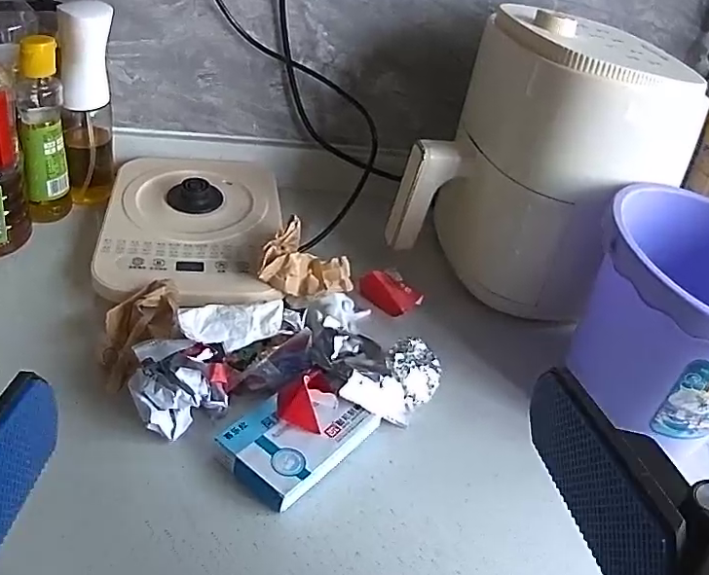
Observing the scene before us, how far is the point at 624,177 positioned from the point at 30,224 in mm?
545

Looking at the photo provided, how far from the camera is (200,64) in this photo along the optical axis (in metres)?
0.583

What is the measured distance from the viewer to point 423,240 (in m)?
0.636

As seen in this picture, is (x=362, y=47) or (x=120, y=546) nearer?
(x=120, y=546)

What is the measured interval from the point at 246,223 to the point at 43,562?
0.357 metres

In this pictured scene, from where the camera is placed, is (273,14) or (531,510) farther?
(273,14)

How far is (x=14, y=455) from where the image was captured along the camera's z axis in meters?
0.089

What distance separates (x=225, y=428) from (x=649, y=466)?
329 millimetres

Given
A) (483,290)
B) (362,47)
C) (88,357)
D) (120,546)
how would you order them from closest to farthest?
(120,546)
(88,357)
(483,290)
(362,47)

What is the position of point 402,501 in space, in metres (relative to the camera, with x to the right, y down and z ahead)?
(0.035, 0.145, 0.388)

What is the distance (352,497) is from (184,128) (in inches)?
17.29

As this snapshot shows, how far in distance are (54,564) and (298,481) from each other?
160 mm

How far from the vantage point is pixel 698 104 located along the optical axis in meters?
0.445

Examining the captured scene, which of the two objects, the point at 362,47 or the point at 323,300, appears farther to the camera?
the point at 362,47

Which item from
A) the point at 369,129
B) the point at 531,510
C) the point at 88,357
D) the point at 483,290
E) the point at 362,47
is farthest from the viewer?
the point at 369,129

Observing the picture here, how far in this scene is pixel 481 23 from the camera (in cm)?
59.9

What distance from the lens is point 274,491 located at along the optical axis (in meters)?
0.354

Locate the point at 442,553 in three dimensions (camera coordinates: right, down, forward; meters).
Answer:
(0.060, 0.173, 0.361)

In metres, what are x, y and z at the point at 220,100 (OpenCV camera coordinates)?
(-0.143, -0.201, 0.613)

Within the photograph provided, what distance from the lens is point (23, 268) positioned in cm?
48.5

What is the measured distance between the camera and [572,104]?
0.427 meters

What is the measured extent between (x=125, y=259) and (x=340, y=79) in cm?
30.3

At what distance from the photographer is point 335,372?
40.4 cm
